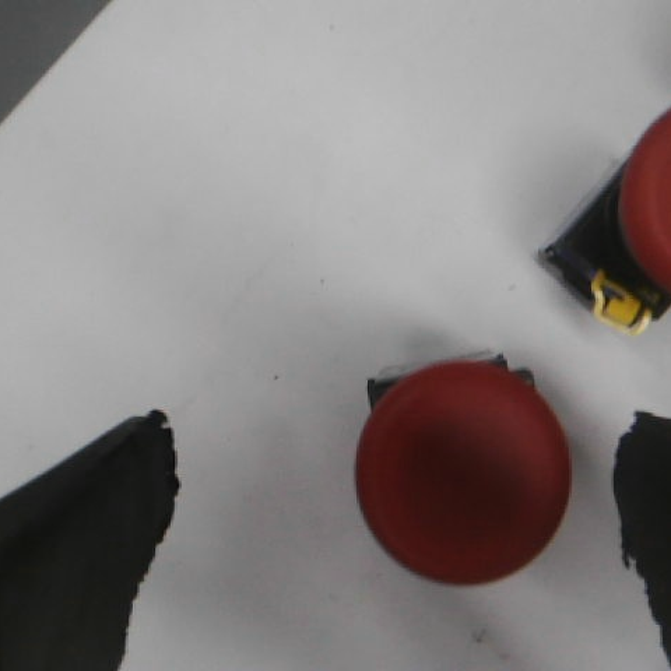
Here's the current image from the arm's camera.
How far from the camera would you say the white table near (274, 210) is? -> 19.8 centimeters
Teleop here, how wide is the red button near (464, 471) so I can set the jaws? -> 3.8 centimeters
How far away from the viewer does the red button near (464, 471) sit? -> 12.1 centimeters
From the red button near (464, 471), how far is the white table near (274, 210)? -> 10.7 centimeters
